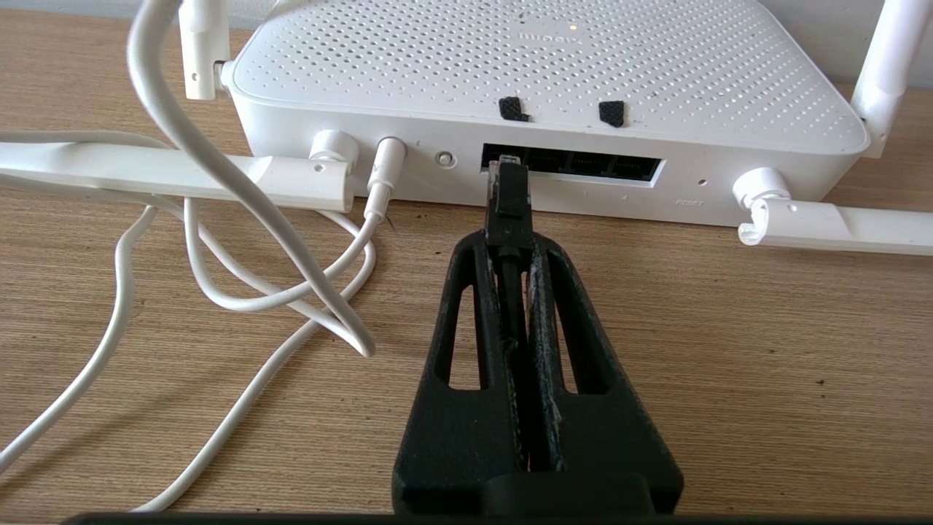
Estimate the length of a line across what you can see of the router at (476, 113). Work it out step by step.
Physical span ≈ 20.3 cm
Opposite edges: (237, 113), (853, 113)
Span in the image = 853 - 237 = 616 px
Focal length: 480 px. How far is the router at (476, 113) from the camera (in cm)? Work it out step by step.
Depth = focal length * physical span / span in the image = 480 * 20.3 / 616 = 15.8 cm
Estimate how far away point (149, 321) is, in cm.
13.5
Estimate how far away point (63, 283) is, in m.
0.14
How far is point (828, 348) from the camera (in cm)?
14.4
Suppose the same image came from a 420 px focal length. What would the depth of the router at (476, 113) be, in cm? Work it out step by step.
Depth = focal length * physical span / span in the image = 420 * 20.3 / 616 = 13.8 cm
